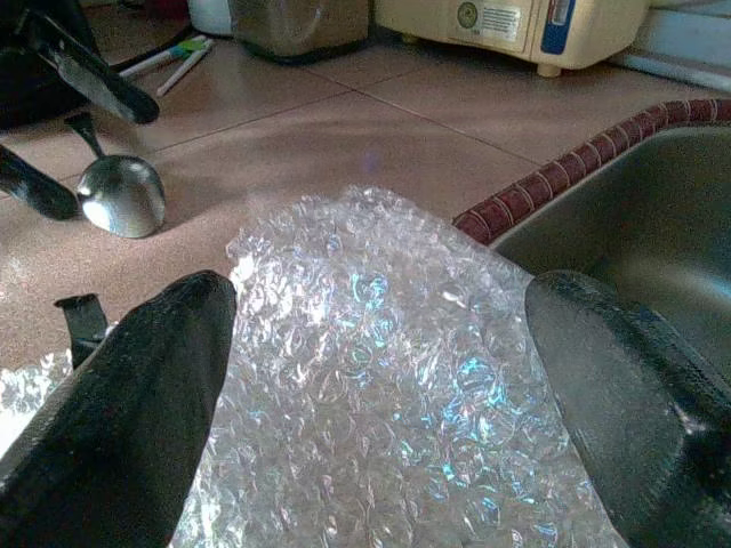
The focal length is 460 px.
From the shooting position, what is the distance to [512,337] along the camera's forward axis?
0.120 metres

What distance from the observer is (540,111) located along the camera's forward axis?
0.325m

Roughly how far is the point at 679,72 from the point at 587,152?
170 millimetres

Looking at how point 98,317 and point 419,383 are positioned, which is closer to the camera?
point 419,383

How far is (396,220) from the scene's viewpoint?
16.0 cm

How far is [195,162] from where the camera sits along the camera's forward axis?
0.919 ft

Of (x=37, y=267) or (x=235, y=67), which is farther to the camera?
(x=235, y=67)

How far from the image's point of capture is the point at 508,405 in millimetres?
108

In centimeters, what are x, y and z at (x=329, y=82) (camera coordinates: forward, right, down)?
(38.0, -2.9, -15.4)

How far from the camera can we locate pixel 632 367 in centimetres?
6.6

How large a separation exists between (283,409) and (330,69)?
0.358 meters

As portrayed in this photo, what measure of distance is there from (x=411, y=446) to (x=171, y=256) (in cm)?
15.2

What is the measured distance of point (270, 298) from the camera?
14.3cm

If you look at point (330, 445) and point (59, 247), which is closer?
point (330, 445)

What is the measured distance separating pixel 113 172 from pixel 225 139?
0.315ft

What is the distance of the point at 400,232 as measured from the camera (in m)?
0.156

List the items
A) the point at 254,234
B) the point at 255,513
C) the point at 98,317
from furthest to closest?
the point at 98,317, the point at 254,234, the point at 255,513

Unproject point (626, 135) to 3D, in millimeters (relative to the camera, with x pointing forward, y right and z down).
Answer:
(292, 167, -85)

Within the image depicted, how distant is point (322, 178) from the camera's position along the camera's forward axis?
260 millimetres

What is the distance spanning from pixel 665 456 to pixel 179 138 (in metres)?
0.315

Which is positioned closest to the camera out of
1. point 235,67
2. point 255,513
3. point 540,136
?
point 255,513

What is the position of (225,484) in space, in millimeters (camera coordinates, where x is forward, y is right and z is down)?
(106, -32, 50)
